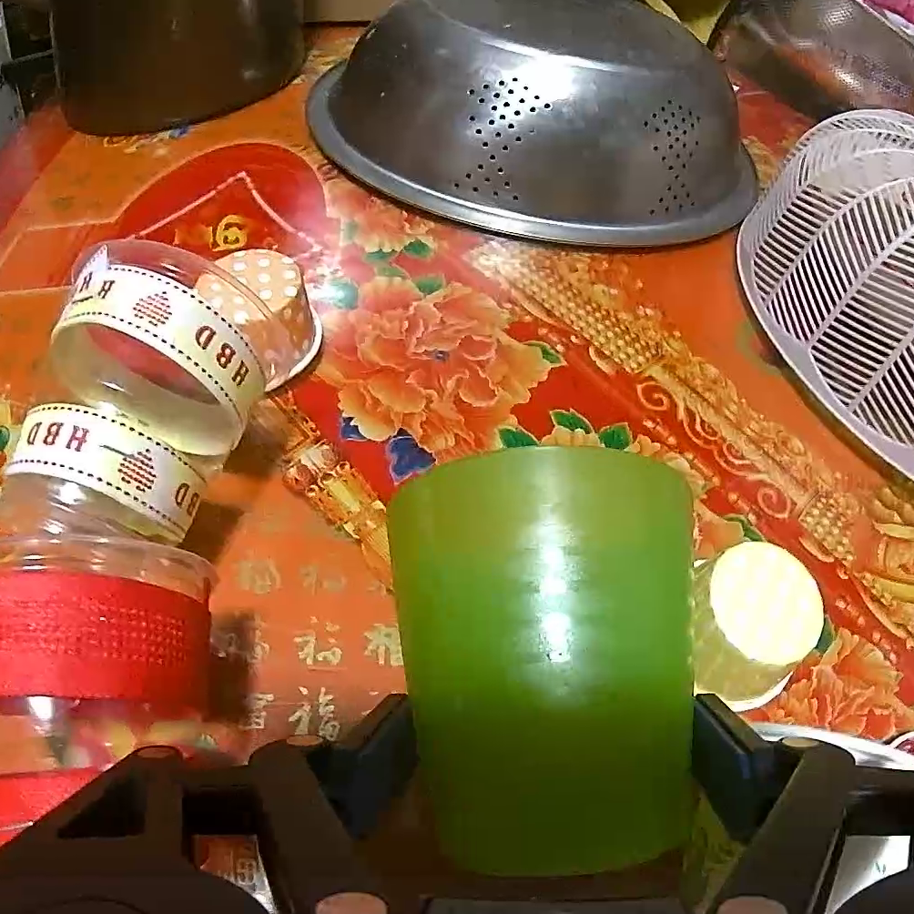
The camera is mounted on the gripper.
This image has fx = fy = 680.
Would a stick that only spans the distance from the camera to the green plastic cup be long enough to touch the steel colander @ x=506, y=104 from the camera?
no

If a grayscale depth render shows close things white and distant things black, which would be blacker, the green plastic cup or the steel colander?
the steel colander

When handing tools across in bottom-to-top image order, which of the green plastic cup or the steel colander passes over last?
the steel colander

